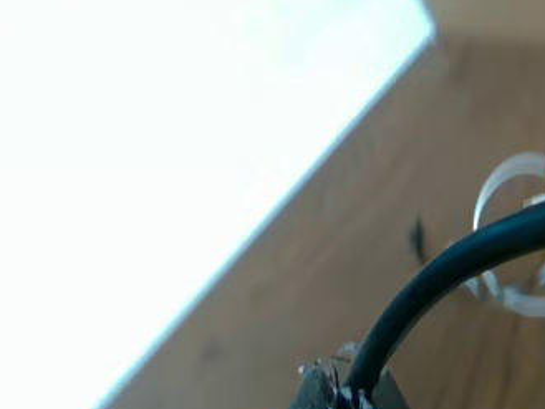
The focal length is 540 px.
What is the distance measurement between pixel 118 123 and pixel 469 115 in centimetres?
34.7

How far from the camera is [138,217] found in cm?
54.2

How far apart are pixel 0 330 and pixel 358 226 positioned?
34.2 cm

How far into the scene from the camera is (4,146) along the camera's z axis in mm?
470

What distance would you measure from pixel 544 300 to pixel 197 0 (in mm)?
398

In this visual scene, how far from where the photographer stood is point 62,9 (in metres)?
0.465

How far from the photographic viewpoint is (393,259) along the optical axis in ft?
1.580

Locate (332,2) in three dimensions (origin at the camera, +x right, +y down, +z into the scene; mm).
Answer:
(66, -218, 584)

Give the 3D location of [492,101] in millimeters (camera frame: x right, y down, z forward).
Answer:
(230, -107, 540)

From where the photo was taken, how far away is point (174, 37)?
0.513 metres

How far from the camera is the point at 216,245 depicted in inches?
23.34

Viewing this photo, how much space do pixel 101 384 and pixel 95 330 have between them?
6.4 cm

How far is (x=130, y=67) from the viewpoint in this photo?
50.1 centimetres

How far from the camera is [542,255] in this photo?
1.288ft

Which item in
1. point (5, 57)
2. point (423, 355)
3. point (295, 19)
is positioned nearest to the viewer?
point (423, 355)

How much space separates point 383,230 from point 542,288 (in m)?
0.169

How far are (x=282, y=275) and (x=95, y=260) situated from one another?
180mm

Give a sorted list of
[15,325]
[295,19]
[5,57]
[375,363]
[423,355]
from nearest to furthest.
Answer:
[375,363]
[423,355]
[5,57]
[15,325]
[295,19]

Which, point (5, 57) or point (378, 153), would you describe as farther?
point (378, 153)

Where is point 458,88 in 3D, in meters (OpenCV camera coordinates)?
(0.209, -0.130, 0.588)

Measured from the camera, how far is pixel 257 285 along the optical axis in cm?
57.0

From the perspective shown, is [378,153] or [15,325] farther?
[378,153]

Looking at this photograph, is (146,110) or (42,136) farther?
(146,110)
